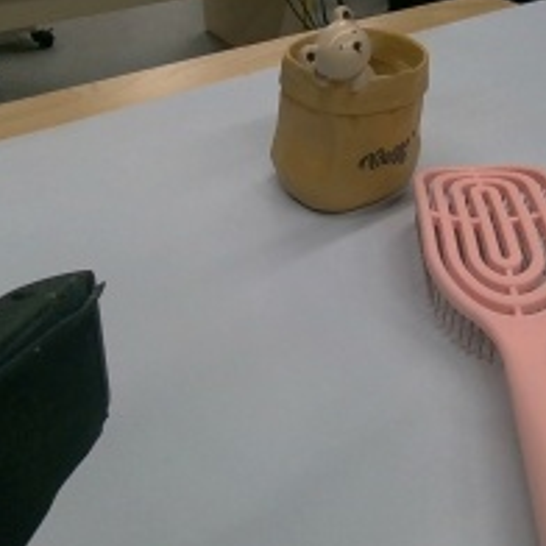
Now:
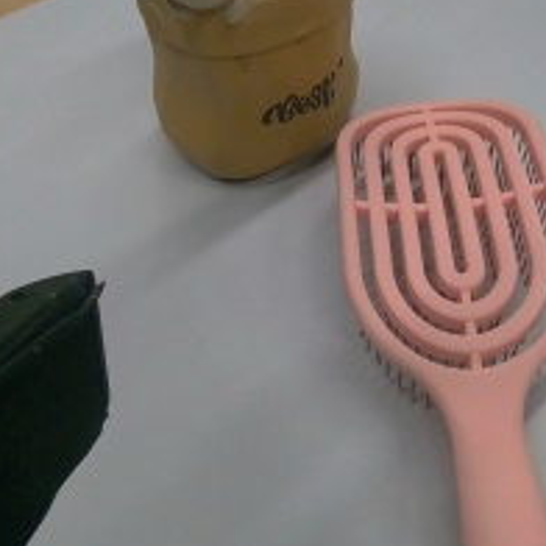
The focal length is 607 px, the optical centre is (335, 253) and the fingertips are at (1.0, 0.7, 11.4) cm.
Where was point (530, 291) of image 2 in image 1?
out of view
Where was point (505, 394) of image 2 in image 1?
[541, 334]
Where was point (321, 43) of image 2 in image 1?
[404, 116]
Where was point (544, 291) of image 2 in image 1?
out of view
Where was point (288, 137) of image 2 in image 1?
[373, 181]
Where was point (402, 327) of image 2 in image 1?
[467, 287]
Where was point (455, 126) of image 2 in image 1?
[495, 178]
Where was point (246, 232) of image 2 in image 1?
[335, 247]
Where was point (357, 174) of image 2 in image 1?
[430, 196]
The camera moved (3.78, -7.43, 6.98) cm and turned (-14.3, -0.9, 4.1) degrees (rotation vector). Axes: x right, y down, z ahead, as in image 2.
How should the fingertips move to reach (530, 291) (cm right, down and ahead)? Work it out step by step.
Match in image 1: out of view, so can't triangulate
Depth ≈ 17.9 cm
Right of the camera = (x − centre x) × depth / focal length = (530 − 335) × 17.9 / 607 = 5.8 cm
Down from the camera = (y − centre y) × depth / focal length = (291 − 253) × 17.9 / 607 = 1.1 cm
Offset = (right, down, depth) − fingertips = (5.8, 1.1, 17.9) − (1.0, 0.7, 11.4) = (4.8, 0.4, 6.5) cm
If I closed now, would that point be between the fingertips? no
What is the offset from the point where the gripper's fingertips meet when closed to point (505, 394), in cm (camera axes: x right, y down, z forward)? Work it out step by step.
Match in image 1: (541, 334)
Lens distortion: small
Corrected for the turn = (541, 334) rotated by (14.3, 0.9, -4.1) degrees = (552, 166)
Parallax in y = 166 − 394 = -228 px
Pixels from centre = 166 − 253 = -87 px
Depth = (focal length × move down − pixels from centre × move ahead) / parallax = (607 × (-7.43) − (-87) × 6.98) / (-228) = (-4510.01 − (-607.26)) / (-228) = -3902.75 / (-228) = 17.1 cm
Right of the camera = (x − centre x) × depth / focal length = (505 − 335) × 17.1 / 607 = 4.8 cm
Down from the camera = (y − centre y) × depth / focal length = (394 − 253) × 17.1 / 607 = 4.0 cm
Offset = (right, down, depth) − fingertips = (4.8, 4.0, 17.1) − (1.0, 0.7, 11.4) = (3.8, 3.3, 5.7) cm
If I closed now, would that point be between the fingertips? no
